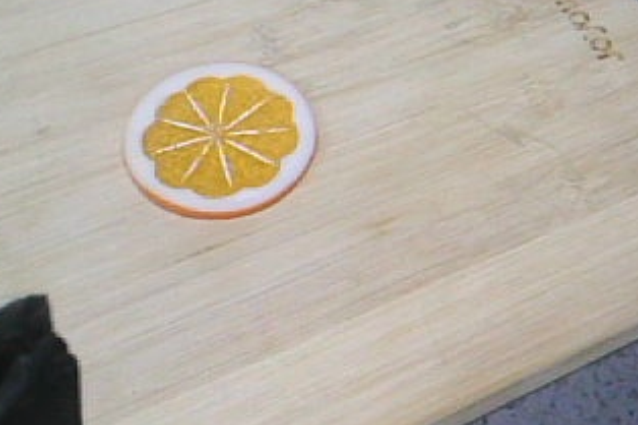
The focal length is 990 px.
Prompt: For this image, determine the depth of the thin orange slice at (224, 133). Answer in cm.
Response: 30.5 cm

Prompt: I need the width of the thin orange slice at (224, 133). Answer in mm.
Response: 56 mm

